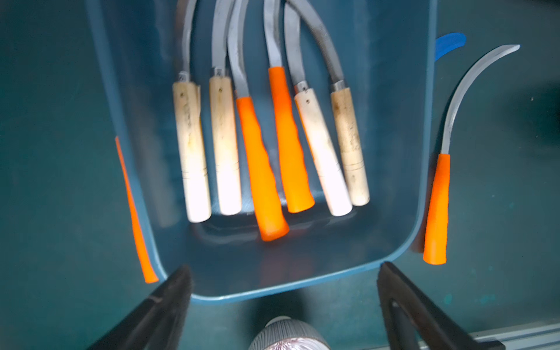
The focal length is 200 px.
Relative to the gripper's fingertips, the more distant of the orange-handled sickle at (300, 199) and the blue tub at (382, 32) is the blue tub.
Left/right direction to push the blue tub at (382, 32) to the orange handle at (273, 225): left.
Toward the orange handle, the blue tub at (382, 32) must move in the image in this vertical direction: down.
